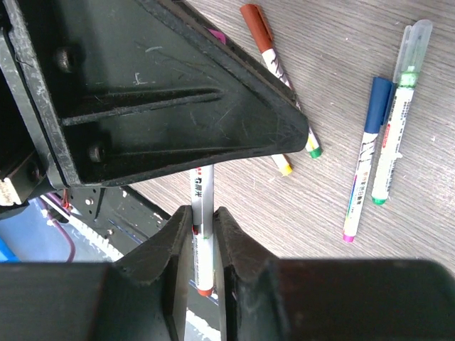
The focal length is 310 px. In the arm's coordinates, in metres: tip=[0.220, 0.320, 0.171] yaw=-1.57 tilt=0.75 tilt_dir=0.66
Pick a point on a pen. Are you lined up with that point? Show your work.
Pen: at (415, 42)
Where the gripper would land if lowered straight down: (290, 148)
Gap right in the image: about 0.083 m
Gap up in the image: about 0.086 m
Image right, in the arm's axes = (cos(yaw), sin(yaw)) = (cos(-1.57), sin(-1.57)) = (0.001, -1.000)
Image up, in the arm's axes = (-sin(yaw), cos(yaw)) = (1.000, 0.001)
Move = gap right * image right + gap up * image up = 0.083 * (0.001, -1.000) + 0.086 * (1.000, 0.001) = (0.086, -0.083) m
Target = tip + move = (0.220, 0.320) + (0.086, -0.083) = (0.306, 0.237) m
Length of the move = sqrt(0.086^2 + (-0.083)^2) = 0.120 m
Lined up (within 0.02 m)? 0.120 >= 0.02, so no
